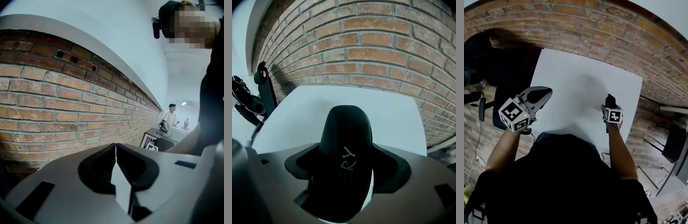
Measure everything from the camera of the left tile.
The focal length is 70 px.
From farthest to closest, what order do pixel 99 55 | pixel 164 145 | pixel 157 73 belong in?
pixel 164 145 > pixel 157 73 > pixel 99 55

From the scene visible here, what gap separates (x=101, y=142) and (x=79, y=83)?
462mm

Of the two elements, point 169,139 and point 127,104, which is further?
point 169,139

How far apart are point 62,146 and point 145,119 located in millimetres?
1267

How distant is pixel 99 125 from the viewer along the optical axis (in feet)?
1.531

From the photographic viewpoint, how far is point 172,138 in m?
1.033

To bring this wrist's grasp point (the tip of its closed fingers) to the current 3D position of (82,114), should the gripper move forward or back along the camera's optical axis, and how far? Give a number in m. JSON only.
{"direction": "forward", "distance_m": 0.252}

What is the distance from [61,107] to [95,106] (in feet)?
0.641

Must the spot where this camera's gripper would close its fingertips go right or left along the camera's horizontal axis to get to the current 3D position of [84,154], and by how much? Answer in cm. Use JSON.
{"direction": "left", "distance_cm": 4.5}

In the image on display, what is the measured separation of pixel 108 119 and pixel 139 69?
1.459 feet

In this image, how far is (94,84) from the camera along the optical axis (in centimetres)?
36.8

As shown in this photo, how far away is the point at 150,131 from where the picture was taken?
1.479 meters

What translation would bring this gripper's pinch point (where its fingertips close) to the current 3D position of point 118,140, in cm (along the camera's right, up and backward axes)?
(6.5, -27.3, -59.0)

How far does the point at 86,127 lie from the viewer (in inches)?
15.78

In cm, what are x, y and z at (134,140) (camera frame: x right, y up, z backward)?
(37.8, -50.1, -104.8)

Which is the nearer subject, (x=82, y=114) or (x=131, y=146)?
(x=131, y=146)

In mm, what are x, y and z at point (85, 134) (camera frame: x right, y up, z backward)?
(-175, -150, -401)

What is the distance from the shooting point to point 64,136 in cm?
31.2

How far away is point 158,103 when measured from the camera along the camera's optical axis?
3.998 ft

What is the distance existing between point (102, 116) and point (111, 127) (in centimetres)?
14.7

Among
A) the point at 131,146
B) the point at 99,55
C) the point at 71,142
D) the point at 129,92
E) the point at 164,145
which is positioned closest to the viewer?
the point at 131,146

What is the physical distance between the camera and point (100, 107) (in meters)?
0.434

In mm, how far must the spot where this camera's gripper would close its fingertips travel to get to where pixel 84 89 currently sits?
328

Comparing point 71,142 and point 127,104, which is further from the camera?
point 127,104

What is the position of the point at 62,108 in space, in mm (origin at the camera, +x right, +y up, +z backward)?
(-245, 16, -280)

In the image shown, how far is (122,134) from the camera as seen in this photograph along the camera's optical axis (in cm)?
72.1

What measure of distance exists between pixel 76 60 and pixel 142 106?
91.4 centimetres
